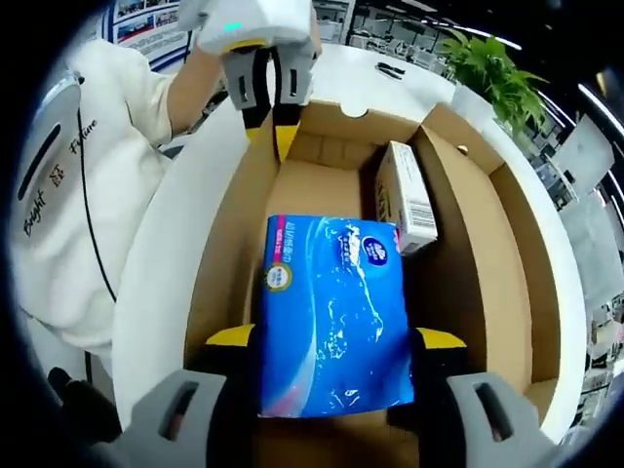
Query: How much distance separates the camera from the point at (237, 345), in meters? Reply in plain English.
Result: In this image, the depth of the point at (237, 345) is roughly 0.079m.
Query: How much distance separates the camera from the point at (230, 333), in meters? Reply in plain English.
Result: In this image, the depth of the point at (230, 333) is roughly 0.086m.
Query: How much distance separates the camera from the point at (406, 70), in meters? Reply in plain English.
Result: In this image, the depth of the point at (406, 70) is roughly 0.793m.
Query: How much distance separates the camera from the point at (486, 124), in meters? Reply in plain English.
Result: In this image, the depth of the point at (486, 124) is roughly 0.424m.
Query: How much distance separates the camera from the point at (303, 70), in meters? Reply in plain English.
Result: In this image, the depth of the point at (303, 70) is roughly 0.127m.
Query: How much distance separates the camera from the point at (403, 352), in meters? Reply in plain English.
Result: In this image, the depth of the point at (403, 352) is roughly 0.103m.
